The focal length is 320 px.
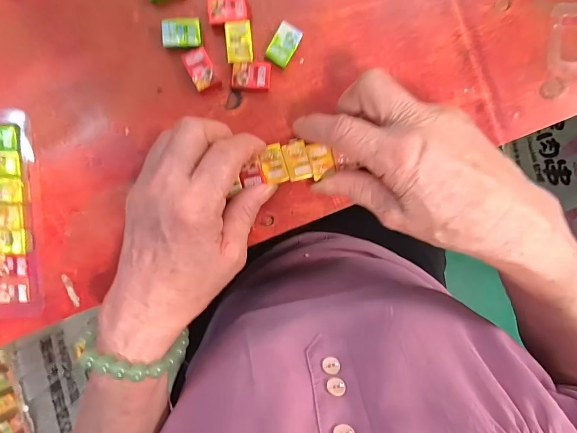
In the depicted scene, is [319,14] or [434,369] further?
[319,14]

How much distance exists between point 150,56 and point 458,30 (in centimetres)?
21.8

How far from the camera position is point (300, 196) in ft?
0.765

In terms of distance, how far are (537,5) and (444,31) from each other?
66mm

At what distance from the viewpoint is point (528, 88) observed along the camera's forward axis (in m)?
0.234

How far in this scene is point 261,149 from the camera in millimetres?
218

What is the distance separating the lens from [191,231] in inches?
6.70

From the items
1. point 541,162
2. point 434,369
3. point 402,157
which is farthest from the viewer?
point 541,162

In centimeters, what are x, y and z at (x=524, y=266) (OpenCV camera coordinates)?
(12.9, 2.7, 17.6)

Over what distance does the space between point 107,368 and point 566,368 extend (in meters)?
0.308

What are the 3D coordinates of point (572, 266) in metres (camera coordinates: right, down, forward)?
(0.162, 0.028, 0.183)

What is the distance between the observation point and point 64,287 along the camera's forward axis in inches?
9.02

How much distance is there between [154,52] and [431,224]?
0.214 m

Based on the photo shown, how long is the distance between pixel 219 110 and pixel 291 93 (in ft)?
0.171

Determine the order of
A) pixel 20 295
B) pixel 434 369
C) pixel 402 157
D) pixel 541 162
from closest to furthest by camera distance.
1. pixel 402 157
2. pixel 434 369
3. pixel 20 295
4. pixel 541 162

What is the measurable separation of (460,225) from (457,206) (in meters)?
0.011

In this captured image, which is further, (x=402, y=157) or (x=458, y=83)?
(x=458, y=83)

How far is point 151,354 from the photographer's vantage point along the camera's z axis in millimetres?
186

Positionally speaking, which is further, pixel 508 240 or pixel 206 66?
pixel 206 66

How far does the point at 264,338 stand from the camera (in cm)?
24.3

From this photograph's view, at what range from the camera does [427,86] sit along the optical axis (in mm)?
231

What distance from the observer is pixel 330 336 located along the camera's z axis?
243mm

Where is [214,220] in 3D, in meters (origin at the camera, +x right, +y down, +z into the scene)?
(-0.041, 0.002, 0.178)
